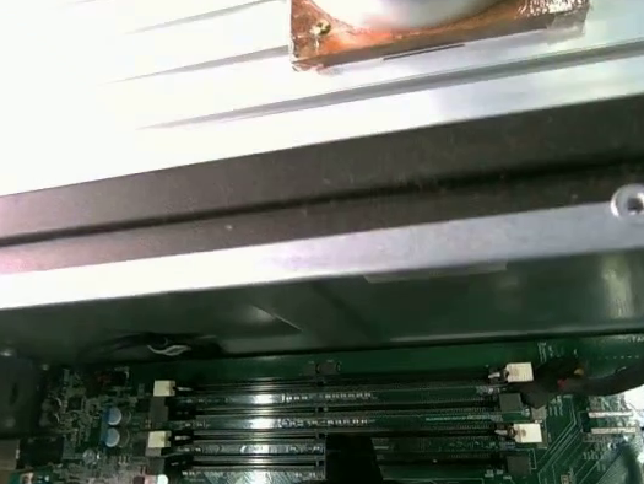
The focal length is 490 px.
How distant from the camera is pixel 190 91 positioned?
295 mm

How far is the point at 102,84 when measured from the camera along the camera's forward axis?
0.317 meters

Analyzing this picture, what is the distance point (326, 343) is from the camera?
19.3cm

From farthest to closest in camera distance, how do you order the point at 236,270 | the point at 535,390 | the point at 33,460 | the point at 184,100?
the point at 184,100 > the point at 33,460 > the point at 535,390 > the point at 236,270

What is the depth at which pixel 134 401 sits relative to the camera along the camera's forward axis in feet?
0.733

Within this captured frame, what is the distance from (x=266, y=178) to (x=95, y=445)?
211mm

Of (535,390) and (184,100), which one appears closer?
(535,390)

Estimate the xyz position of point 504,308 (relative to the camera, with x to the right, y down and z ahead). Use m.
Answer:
(0.054, 0.020, 0.142)

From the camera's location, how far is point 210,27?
309 mm

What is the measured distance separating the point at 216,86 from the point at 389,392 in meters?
0.202

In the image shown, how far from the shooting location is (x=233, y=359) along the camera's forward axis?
0.215m

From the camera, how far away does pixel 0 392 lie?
0.188m

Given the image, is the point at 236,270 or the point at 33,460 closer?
the point at 236,270

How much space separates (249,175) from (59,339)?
15.5 cm

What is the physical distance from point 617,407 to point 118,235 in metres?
0.183

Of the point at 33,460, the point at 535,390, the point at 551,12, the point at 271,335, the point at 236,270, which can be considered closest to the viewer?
the point at 236,270

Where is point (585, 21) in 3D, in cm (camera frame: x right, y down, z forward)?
(13.1, -11.0, 24.0)

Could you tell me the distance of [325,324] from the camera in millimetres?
163

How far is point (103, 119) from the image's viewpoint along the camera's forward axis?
30.6 cm

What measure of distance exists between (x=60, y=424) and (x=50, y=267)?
197mm

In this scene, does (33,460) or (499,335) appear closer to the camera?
(499,335)

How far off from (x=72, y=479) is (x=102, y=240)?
0.663ft

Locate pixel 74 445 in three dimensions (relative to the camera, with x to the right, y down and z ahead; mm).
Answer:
(-116, 95, 224)
